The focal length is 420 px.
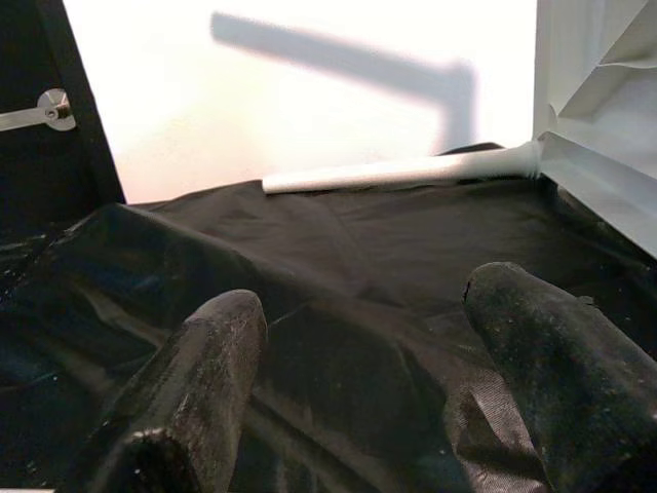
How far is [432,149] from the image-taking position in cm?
59.2

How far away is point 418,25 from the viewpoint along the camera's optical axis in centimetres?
54.4

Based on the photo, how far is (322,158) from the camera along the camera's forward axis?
1.881 feet

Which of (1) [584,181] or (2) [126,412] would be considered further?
(1) [584,181]

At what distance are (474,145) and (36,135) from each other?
0.59 meters

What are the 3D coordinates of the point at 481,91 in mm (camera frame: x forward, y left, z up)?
(575, -205, 213)

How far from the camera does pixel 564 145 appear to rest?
468 mm

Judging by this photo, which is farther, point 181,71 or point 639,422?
point 181,71

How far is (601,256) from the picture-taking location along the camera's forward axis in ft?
1.25

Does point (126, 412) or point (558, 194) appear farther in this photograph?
point (558, 194)

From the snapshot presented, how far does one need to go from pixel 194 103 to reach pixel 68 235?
0.22 metres

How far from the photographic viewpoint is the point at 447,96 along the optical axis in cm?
57.4

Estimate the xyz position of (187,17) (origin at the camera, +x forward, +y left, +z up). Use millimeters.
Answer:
(503, 178, 277)

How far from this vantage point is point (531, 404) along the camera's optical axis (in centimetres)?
7.6

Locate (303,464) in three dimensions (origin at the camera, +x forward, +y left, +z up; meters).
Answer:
(0.199, 0.014, -0.105)

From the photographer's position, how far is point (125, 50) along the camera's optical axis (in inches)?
19.96

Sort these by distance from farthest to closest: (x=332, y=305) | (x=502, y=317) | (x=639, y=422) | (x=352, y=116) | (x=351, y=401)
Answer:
1. (x=352, y=116)
2. (x=332, y=305)
3. (x=351, y=401)
4. (x=502, y=317)
5. (x=639, y=422)

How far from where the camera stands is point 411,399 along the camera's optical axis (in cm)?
23.3

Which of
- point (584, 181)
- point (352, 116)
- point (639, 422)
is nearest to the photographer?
point (639, 422)

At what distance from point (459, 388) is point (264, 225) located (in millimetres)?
332

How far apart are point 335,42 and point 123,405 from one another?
0.56 m

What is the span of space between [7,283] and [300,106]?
384mm

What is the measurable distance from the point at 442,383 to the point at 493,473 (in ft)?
0.19
